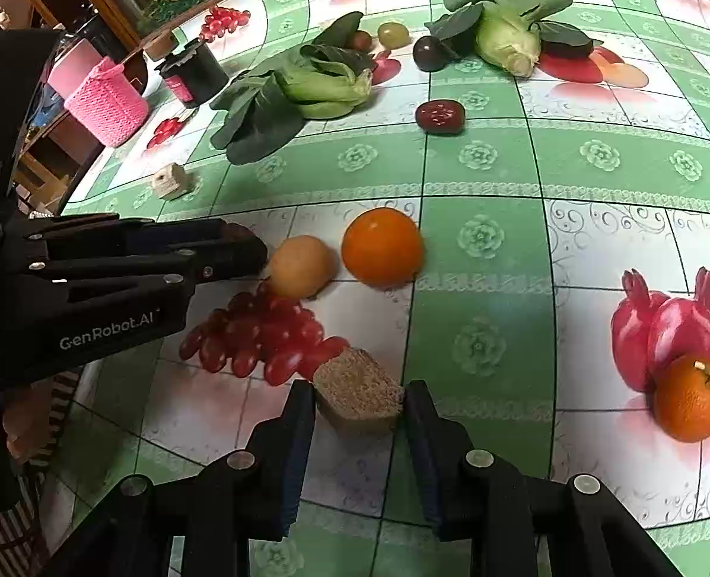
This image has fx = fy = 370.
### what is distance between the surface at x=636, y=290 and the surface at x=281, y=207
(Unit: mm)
183 mm

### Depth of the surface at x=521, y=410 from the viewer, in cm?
11.6 cm

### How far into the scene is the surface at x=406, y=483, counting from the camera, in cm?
11.8 cm

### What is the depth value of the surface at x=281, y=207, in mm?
200 mm

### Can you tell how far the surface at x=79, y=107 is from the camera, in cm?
29.5 cm

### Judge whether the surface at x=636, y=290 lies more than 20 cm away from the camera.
Nope

